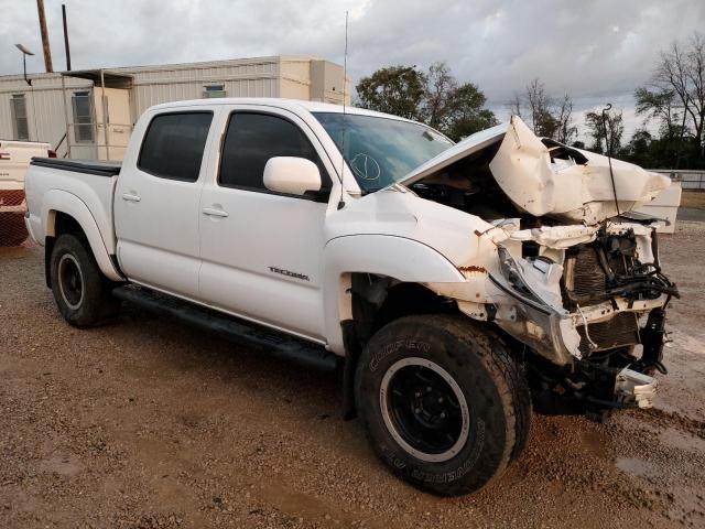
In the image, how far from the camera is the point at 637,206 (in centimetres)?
312

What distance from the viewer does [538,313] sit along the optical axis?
2.45 m

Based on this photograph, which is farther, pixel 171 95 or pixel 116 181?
pixel 171 95

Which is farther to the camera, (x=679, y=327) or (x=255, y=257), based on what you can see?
(x=679, y=327)

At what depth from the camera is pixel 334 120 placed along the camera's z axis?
368 cm

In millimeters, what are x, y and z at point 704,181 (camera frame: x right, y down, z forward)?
(21443, -5067, 35156)

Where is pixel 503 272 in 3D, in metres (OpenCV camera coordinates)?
(0.67, 0.04, 2.57)

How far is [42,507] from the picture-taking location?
8.97 feet

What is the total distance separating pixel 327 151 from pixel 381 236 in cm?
78

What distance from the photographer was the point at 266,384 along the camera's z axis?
4246 mm

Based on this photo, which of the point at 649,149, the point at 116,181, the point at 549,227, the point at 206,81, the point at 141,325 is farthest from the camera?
the point at 649,149

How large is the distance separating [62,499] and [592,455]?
2848 millimetres

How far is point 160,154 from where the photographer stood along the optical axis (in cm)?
443

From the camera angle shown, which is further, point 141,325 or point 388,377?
point 141,325

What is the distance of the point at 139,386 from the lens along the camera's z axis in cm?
414

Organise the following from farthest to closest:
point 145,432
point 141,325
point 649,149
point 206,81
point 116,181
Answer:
point 649,149 → point 206,81 → point 141,325 → point 116,181 → point 145,432

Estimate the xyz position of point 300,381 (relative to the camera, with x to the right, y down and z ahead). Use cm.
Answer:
(-39, 87, 430)

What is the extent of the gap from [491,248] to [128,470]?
2211 millimetres

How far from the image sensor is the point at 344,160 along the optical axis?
3.33 meters

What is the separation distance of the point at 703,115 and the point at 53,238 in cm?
5031

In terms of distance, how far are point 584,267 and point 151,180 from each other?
3.12 metres

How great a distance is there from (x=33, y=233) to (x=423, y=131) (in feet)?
13.0

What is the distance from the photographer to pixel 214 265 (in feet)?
12.9
